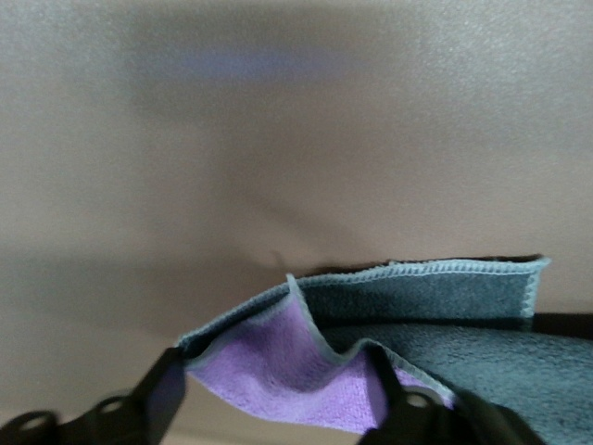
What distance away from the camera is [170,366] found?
0.449 feet

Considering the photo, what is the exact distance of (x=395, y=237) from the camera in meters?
0.145

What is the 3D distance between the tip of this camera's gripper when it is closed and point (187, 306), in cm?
4.9

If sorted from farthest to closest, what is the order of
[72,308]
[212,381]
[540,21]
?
[72,308] > [212,381] > [540,21]

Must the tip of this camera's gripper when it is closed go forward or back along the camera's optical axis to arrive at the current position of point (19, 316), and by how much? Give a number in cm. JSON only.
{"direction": "forward", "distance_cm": 2.9}

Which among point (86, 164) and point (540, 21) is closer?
point (540, 21)

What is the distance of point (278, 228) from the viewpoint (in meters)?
0.150

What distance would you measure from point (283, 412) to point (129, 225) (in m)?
0.105

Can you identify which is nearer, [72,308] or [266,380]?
[266,380]

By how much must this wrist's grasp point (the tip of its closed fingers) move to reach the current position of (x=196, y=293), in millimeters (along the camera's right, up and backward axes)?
(-38, 27, -7)

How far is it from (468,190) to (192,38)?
0.113 metres

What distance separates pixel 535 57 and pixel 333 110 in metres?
0.065

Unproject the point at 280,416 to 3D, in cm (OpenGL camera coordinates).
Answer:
(-0.8, -8.4, -15.5)

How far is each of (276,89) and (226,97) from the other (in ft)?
0.062

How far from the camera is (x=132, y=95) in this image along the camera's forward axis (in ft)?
0.438

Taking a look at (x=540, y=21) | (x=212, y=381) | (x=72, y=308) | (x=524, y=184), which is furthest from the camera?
(x=72, y=308)

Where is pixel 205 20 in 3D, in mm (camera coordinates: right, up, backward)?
(-31, 68, -120)

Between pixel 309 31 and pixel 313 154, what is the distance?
41 millimetres

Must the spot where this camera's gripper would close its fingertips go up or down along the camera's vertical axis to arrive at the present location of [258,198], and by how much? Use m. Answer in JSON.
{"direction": "up", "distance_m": 0.070}

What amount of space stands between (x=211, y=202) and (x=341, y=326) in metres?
0.077

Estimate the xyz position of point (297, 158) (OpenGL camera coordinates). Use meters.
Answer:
(0.000, 0.025, -0.136)

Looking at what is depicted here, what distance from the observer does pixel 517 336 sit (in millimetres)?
141

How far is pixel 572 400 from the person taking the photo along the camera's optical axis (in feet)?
0.460

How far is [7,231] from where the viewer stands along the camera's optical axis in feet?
0.554

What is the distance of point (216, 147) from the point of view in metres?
0.138

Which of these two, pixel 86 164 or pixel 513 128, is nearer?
pixel 513 128

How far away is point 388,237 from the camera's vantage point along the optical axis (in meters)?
0.145
